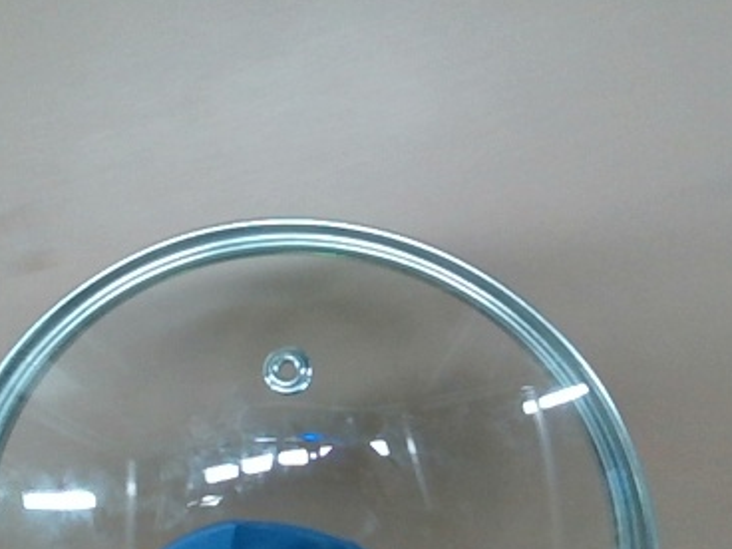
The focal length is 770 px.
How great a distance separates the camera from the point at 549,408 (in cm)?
33.0

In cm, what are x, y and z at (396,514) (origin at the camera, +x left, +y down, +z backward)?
(-1.3, 10.4, -33.0)

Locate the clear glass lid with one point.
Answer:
(291, 406)

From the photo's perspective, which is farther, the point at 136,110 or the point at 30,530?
the point at 136,110

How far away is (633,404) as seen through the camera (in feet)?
1.17

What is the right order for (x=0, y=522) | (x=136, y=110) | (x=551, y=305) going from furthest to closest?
(x=551, y=305) > (x=136, y=110) > (x=0, y=522)

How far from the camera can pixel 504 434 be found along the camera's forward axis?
1.089 ft

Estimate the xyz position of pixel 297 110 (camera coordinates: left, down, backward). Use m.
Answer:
(0.029, -0.069, -0.329)

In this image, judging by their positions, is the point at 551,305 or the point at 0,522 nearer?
the point at 0,522

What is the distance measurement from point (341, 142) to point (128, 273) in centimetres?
15.4

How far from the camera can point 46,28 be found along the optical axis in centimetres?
31.8

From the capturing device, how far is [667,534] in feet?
1.21

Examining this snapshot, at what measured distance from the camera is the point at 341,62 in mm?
327

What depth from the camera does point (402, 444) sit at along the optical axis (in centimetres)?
33.2

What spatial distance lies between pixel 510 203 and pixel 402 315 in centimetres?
6.7

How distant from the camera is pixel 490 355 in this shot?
0.33 m

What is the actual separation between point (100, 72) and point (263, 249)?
165mm

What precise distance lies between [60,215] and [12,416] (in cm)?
15.4
